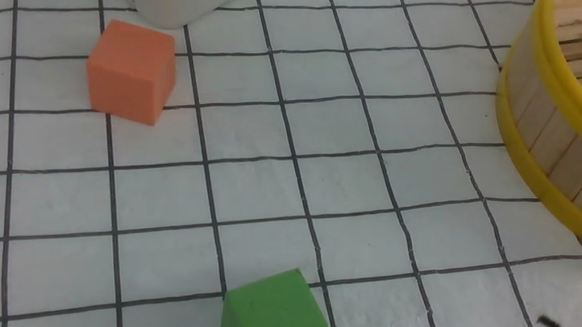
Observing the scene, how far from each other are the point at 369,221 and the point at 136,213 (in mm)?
121

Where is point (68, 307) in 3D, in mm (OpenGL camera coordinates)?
(-100, -65, -327)

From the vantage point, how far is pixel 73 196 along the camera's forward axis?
0.364m

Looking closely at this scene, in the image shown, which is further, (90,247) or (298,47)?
(298,47)

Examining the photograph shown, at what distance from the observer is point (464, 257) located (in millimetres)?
379

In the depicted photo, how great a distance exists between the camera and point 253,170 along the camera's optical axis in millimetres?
393

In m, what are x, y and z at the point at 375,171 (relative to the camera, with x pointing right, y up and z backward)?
(0.047, -0.005, -0.407)

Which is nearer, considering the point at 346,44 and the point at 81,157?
the point at 81,157

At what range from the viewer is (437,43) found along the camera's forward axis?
48.5cm

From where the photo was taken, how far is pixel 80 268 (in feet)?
1.115

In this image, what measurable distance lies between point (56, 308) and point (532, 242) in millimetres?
247

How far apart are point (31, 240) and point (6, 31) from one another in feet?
0.479

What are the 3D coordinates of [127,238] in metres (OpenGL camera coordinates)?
(-0.080, -0.037, -0.354)

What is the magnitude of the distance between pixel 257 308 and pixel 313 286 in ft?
0.195

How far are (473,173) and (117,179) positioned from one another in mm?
199

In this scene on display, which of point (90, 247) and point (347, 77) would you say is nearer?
point (90, 247)

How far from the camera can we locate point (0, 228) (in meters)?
0.347

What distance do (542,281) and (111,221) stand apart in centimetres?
22.4

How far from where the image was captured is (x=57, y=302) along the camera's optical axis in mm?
328

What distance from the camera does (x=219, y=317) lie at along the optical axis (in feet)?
1.099

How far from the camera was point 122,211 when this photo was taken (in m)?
0.363
